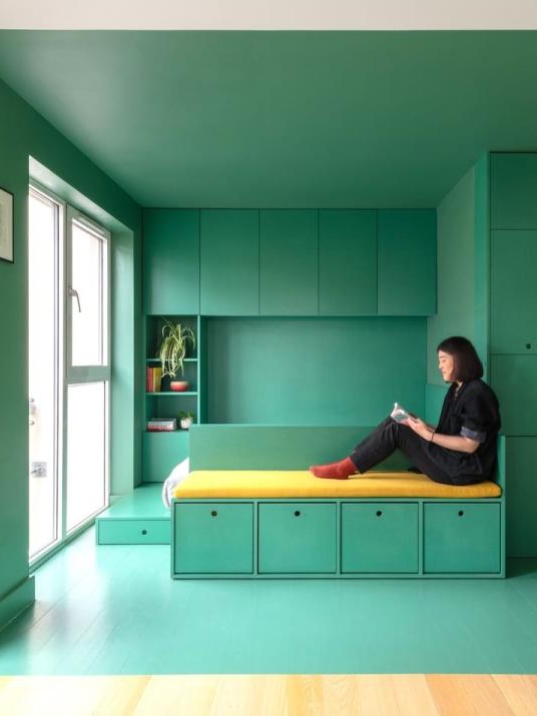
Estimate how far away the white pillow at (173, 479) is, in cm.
481.6
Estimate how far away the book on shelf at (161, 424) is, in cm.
605.5
